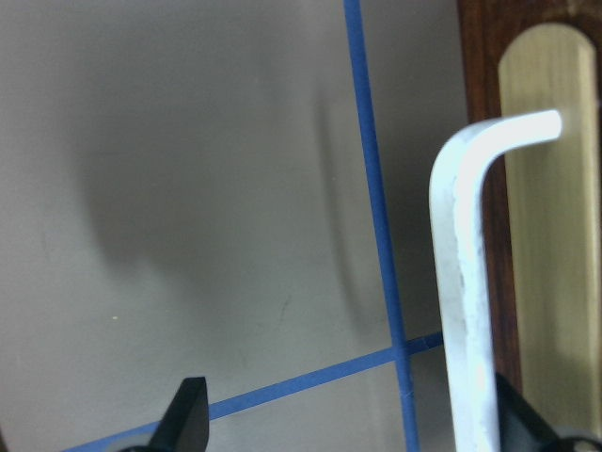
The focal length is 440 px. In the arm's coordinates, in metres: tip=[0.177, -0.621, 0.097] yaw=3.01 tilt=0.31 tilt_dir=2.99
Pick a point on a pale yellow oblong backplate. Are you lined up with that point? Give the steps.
Pale yellow oblong backplate: at (546, 70)
Spot straight below the gripper: (272, 306)
Error right in the image ≈ 0.049 m
Error up in the image ≈ 0.105 m
Image right, in the arm's axes = (cos(yaw), sin(yaw)) = (cos(3.01), sin(3.01)) = (-0.991, 0.131)
Image up, in the arm's axes = (-sin(yaw), cos(yaw)) = (-0.131, -0.991)
Move = error right · image right + error up · image up = 0.049 · (-0.991, 0.131) + 0.105 · (-0.131, -0.991) = (-0.062, -0.098) m
Goal = tip + move = (0.177, -0.621) + (-0.062, -0.098) = (0.115, -0.719) m
Length of the move = √((-0.062)² + (-0.098)²) = 0.116 m
Lined up (within 0.02 m)? 0.116 ≥ 0.02, so no
